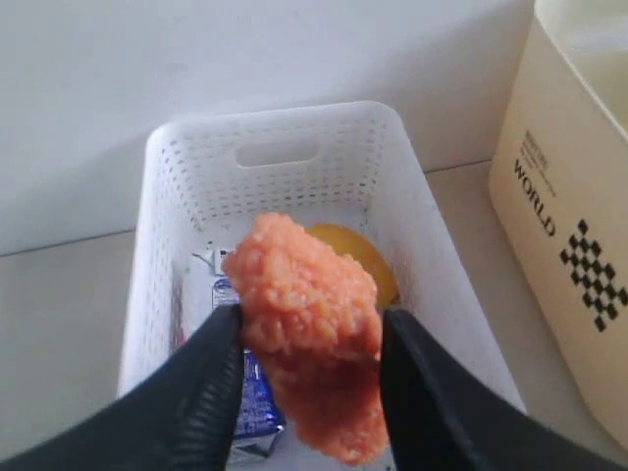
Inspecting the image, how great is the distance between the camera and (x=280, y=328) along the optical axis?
4.22 inches

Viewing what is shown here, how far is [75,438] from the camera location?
64 mm

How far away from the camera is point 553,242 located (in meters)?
0.263

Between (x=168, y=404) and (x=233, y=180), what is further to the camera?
(x=233, y=180)

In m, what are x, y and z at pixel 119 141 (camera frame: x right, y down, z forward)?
(-0.112, -0.042, 0.281)

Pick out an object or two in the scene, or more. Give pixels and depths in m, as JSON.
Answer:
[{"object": "basket", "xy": [162, 295], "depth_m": 0.236}, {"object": "nugget", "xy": [305, 305], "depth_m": 0.109}]

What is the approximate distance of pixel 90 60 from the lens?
0.240 meters

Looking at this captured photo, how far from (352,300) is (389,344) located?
13 mm

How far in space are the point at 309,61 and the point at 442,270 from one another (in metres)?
0.136

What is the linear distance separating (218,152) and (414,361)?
0.759 feet

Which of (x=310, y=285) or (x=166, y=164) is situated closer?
(x=310, y=285)

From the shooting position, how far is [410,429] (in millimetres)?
92

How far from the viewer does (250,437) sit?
0.684ft

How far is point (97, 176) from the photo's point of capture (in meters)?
0.296

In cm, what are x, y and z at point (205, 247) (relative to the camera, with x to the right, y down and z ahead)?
(-7.3, 2.3, 32.7)

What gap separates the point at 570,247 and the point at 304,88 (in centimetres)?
16.7

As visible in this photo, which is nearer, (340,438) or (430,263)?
(340,438)

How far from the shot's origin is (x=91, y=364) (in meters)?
0.276
